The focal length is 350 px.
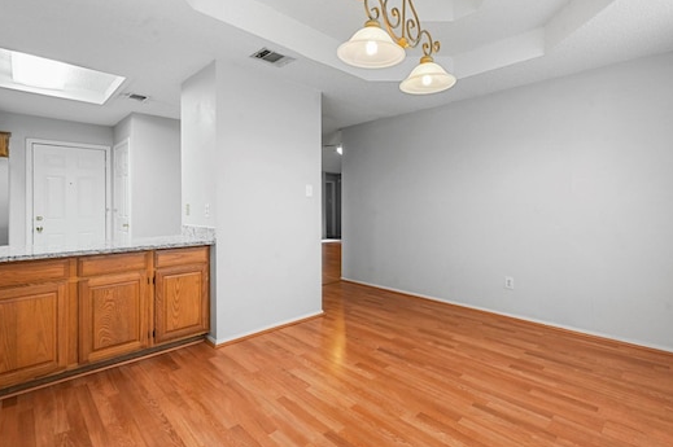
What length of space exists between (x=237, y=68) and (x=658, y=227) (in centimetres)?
387

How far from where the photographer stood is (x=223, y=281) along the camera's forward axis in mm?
3158

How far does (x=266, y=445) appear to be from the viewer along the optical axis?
6.04 ft

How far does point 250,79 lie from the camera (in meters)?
3.23

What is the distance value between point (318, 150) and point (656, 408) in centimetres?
339

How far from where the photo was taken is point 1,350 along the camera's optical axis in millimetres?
2324

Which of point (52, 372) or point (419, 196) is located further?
point (419, 196)

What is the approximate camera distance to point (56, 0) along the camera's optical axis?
222cm

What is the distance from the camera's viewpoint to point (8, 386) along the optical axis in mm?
2360

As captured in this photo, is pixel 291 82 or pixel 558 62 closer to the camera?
pixel 558 62

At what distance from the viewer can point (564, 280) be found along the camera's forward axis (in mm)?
3294

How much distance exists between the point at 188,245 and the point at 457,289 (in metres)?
3.03

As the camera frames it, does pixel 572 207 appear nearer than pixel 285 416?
No

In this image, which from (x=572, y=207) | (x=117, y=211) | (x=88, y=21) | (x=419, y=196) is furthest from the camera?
(x=117, y=211)

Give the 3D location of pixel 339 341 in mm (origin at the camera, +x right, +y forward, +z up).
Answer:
(34, 3163, -1052)

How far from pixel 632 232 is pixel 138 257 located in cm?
413

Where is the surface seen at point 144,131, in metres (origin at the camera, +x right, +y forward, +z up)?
(-2.62, 4.90, 1.28)

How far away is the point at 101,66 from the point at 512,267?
14.8ft

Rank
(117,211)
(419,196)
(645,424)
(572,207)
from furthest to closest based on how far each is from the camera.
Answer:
1. (117,211)
2. (419,196)
3. (572,207)
4. (645,424)

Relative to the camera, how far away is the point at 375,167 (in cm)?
516

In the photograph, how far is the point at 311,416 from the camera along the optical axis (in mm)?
2060

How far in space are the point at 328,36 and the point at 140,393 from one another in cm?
305

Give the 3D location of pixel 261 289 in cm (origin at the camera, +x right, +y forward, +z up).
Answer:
(-71, 341, -63)
